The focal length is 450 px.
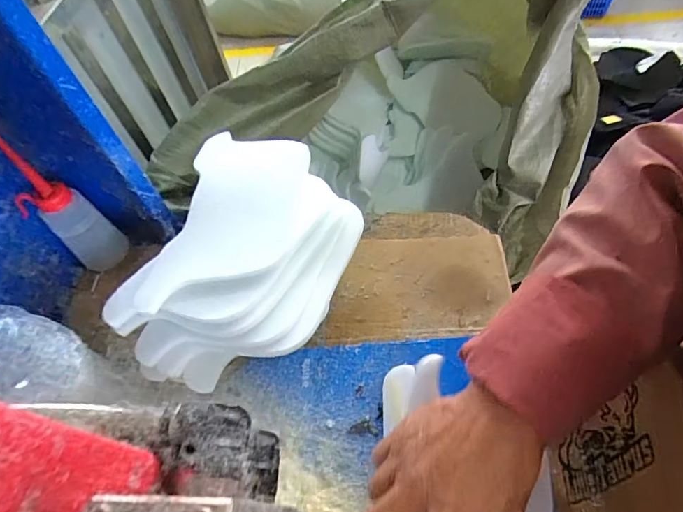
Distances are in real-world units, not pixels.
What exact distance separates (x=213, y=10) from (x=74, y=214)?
1.685 m

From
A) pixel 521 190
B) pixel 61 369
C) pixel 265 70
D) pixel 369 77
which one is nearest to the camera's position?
pixel 61 369

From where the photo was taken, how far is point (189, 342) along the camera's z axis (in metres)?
0.423

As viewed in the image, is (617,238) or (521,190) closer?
(617,238)

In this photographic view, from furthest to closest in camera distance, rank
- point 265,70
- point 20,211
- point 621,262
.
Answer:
point 265,70, point 20,211, point 621,262

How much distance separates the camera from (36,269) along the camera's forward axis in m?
0.489

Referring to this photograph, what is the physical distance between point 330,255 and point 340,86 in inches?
14.75

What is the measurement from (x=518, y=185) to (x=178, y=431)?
0.676 m

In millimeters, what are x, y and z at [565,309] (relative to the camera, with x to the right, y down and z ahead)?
(146, 35, 287)

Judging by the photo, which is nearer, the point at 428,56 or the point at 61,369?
the point at 61,369

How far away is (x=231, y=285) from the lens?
42.4 centimetres

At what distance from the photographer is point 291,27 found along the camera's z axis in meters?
1.845

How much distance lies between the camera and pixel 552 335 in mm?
284

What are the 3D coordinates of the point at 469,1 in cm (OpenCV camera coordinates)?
(23.4, -46.6, 80.1)

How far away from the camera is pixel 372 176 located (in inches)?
33.06

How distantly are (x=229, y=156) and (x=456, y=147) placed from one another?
1.776 feet

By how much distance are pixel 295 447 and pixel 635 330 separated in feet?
0.952

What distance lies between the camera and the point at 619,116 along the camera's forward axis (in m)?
0.866

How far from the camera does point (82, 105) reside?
0.403 metres

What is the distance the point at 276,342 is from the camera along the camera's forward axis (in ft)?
1.335

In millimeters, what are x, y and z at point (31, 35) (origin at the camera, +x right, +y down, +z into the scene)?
(-230, -165, 350)

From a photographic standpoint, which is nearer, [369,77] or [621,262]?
[621,262]

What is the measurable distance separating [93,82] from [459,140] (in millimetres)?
644
